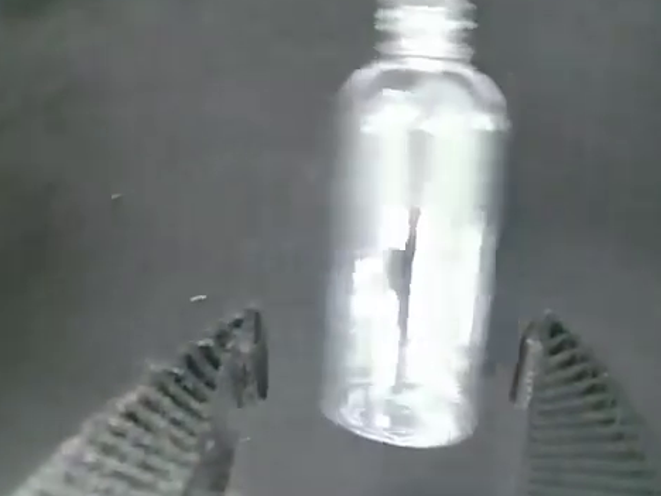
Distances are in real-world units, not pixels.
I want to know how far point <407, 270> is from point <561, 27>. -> around 8.6 cm
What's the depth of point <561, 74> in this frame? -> around 18.6 cm
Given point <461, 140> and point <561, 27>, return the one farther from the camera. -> point <561, 27>
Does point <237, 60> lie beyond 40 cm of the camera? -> no
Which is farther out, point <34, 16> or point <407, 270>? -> point <34, 16>
